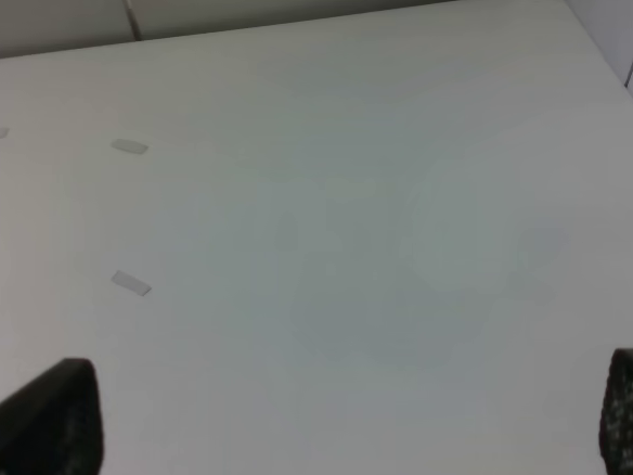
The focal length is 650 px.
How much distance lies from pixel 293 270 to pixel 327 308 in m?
0.043

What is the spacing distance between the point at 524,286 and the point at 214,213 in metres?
0.238

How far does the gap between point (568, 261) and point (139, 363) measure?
0.295 meters

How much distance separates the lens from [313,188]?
0.520 m

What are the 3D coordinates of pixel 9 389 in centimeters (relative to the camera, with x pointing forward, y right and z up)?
(42.6, -19.7, -9.8)

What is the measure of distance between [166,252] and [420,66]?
294mm

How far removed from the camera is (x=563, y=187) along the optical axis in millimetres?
492

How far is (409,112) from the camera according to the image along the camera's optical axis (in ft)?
1.866

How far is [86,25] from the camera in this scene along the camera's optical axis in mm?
703

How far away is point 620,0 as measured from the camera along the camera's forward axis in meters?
0.554

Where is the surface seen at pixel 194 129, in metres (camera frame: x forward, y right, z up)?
(0.584, -0.108, 0.096)

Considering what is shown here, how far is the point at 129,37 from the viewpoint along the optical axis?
0.716 metres

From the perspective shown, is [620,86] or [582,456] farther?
[620,86]

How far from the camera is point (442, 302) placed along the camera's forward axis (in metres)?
0.436

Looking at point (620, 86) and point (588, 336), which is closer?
point (588, 336)

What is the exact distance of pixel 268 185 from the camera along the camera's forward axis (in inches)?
20.75

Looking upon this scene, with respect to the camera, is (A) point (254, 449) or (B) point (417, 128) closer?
(A) point (254, 449)

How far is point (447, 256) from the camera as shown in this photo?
1.511 feet

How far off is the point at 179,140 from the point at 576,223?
33.4 cm

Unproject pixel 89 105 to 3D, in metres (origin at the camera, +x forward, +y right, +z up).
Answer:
(0.624, -0.214, 0.124)

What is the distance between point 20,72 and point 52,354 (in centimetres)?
35.9
